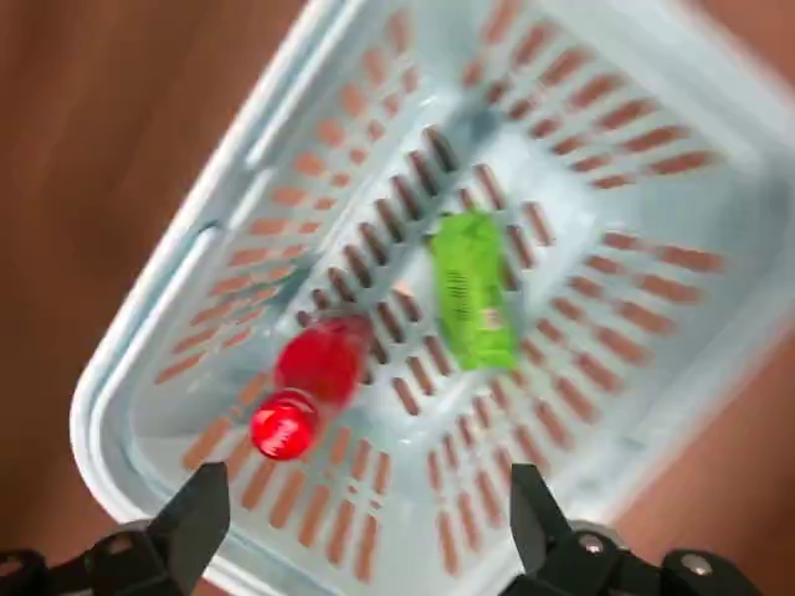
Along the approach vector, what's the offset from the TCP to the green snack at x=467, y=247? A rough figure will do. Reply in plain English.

Looking down the gripper's axis, the fingertips are behind the green snack at x=467, y=247 by 18 centimeters.

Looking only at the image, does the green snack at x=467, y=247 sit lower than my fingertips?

No.

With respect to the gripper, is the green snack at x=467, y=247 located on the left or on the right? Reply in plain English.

Measured against the claw, the green snack at x=467, y=247 lies right.

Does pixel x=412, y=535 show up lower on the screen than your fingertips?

Yes.

